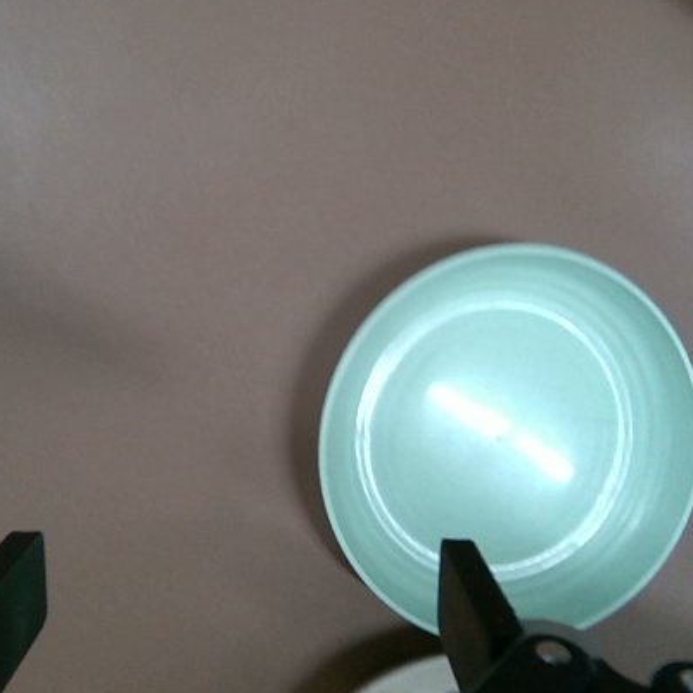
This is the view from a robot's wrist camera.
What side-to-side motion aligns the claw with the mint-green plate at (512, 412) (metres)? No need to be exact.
0.13 right
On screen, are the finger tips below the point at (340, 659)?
no
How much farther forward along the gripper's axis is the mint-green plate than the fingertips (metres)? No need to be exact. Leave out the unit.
0.18
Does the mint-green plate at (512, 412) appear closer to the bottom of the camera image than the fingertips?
no
